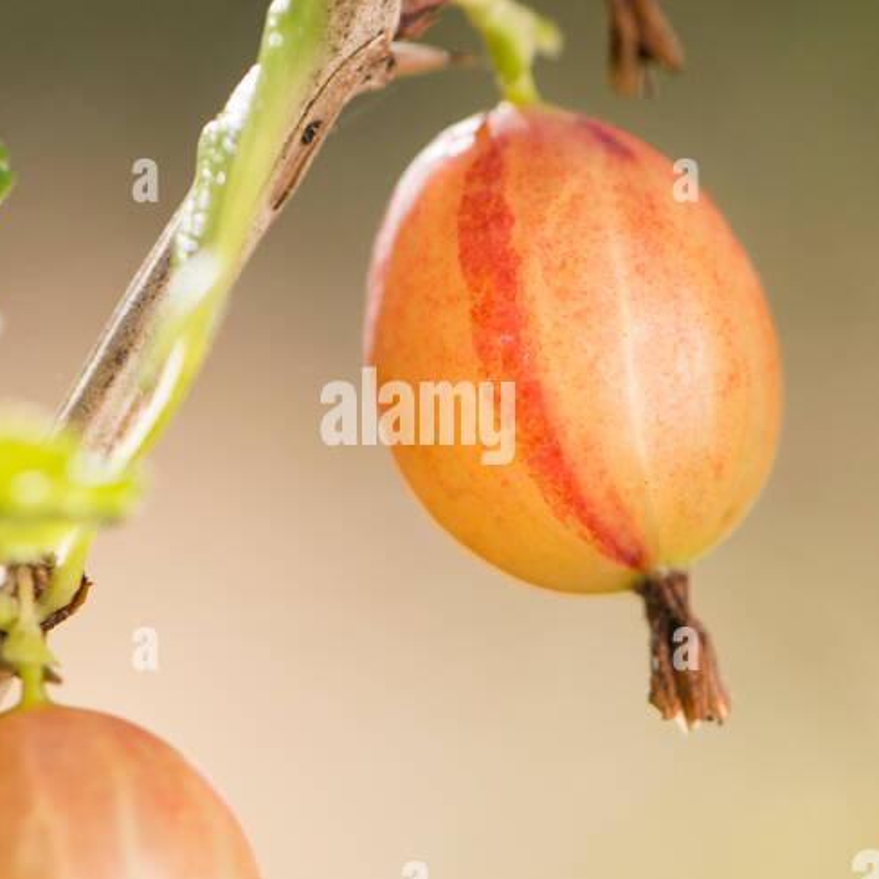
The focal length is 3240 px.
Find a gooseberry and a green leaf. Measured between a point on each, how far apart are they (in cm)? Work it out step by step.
Gooseberry: at (575, 366), depth ≈ 13.6 cm
Green leaf: at (267, 94), depth ≈ 11.8 cm
Offset across the image ≈ 1.5 cm
Depth offset = 13.6 - 11.8 = 1.8 cm
Distance = sqrt(offset across the image^2 + depth offset^2) = sqrt(1.5^2 + 1.8^2) = 2.3 cm
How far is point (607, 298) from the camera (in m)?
0.136
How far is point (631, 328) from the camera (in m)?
0.136
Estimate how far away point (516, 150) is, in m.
0.140
